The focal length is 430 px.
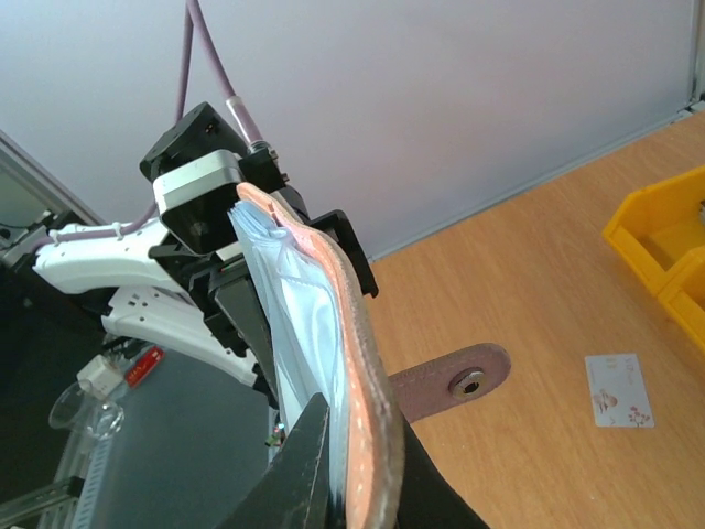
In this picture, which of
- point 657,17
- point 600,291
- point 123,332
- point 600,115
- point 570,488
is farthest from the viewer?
point 600,115

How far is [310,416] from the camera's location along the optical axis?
7.8 cm

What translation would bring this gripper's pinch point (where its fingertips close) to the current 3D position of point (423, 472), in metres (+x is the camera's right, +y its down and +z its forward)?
(0.010, -0.005, -0.036)

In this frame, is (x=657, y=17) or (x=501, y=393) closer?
(x=501, y=393)

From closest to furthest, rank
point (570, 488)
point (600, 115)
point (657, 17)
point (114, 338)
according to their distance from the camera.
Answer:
point (570, 488) → point (657, 17) → point (600, 115) → point (114, 338)

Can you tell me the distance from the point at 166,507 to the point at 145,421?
0.188 meters

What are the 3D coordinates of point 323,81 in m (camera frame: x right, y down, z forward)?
(-0.039, -0.268, 0.643)

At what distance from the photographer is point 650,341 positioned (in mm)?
496

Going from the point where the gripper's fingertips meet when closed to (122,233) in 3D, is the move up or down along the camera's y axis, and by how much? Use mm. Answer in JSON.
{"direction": "up", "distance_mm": 60}

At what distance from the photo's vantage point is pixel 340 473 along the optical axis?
2.68 inches

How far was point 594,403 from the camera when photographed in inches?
18.88

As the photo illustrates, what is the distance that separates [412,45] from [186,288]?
0.483 meters

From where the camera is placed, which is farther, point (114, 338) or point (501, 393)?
point (114, 338)

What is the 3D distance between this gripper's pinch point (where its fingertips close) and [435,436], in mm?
489

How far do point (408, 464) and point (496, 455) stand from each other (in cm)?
49.7

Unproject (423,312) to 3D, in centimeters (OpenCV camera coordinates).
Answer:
(11.5, 7.9, 67.1)

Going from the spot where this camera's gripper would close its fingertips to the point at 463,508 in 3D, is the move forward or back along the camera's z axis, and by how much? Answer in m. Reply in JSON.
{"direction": "back", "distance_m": 0.044}

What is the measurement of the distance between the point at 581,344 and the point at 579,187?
288mm

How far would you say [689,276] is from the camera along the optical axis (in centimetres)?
46.2

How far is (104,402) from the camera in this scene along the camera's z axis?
83.0 centimetres

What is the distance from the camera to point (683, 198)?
545 millimetres

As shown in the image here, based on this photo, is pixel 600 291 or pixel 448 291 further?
pixel 448 291

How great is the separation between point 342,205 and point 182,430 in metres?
0.477

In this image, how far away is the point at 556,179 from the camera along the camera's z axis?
2.389ft

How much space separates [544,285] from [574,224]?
12.2cm

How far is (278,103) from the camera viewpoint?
0.655 m

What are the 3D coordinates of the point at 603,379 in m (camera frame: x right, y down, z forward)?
(0.291, 0.136, 0.492)
